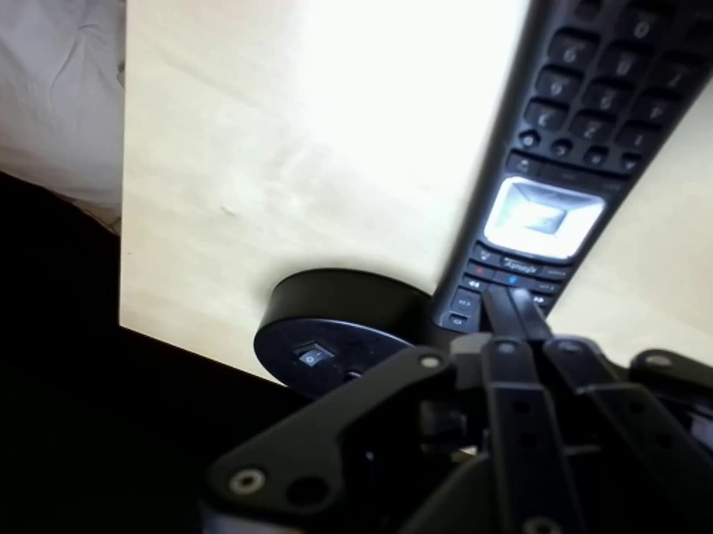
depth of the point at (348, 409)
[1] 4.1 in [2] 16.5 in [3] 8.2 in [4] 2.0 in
1
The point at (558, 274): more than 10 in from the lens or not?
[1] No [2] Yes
1
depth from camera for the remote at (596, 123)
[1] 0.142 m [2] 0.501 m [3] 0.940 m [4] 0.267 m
1
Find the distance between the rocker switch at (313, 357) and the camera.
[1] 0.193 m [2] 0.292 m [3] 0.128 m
2
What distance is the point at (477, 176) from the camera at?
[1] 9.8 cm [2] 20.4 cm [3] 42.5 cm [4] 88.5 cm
2
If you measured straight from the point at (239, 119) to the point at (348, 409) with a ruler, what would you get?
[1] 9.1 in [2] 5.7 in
2
